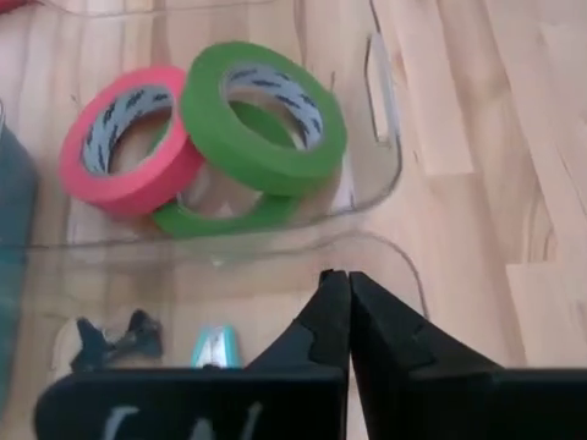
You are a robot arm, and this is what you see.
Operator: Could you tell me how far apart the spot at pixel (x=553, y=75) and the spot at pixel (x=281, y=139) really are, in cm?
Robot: About 25.6 centimeters, straight-line.
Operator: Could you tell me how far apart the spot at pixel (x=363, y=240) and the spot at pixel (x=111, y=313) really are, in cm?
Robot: About 19.4 centimeters, straight-line.
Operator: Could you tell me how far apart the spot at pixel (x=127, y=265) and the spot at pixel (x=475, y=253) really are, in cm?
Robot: About 26.4 centimeters, straight-line.
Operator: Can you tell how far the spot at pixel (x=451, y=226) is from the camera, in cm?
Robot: Around 30.3 centimeters.
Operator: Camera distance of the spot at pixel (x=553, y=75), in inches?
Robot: Somewhere near 13.5 inches.
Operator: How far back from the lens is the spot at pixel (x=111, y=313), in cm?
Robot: About 29.3 centimeters from the camera.
